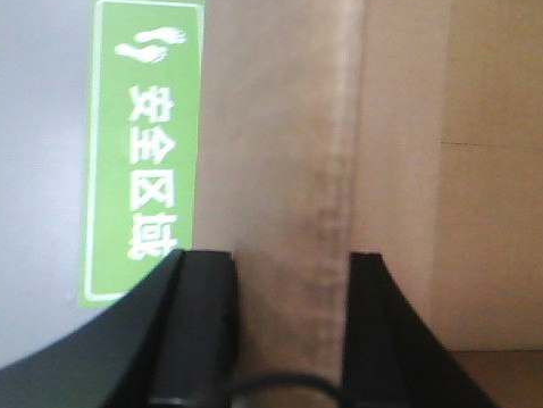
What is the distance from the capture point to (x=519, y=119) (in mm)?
355

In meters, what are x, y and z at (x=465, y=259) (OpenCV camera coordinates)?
(0.120, 0.034, 0.355)

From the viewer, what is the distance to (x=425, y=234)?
1.139 feet

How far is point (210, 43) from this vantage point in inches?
7.18

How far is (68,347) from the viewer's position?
77mm

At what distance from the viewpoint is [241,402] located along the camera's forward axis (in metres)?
0.112

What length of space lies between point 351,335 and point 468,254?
0.290 metres

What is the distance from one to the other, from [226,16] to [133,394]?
102 millimetres

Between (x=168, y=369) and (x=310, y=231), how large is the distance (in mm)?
29

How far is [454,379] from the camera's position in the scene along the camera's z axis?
0.080 meters

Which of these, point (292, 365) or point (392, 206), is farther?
point (392, 206)

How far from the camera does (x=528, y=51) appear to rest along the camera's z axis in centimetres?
35.3

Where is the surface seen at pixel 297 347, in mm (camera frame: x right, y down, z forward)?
(4, 22, 87)

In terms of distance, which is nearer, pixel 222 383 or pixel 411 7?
pixel 222 383

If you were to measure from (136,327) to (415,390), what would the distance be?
0.039 meters

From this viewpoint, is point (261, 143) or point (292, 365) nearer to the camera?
point (292, 365)

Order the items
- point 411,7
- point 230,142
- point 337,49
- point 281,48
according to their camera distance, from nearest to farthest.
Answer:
point 337,49, point 281,48, point 230,142, point 411,7

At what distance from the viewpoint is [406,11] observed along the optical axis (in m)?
0.323

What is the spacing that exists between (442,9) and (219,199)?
9.93 inches

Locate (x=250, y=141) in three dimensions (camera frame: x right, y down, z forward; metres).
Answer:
(-0.004, -0.013, 0.115)

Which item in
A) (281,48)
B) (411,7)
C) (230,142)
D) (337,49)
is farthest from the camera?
(411,7)

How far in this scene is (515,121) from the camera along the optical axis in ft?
1.165

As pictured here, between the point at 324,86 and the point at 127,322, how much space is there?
0.046 metres
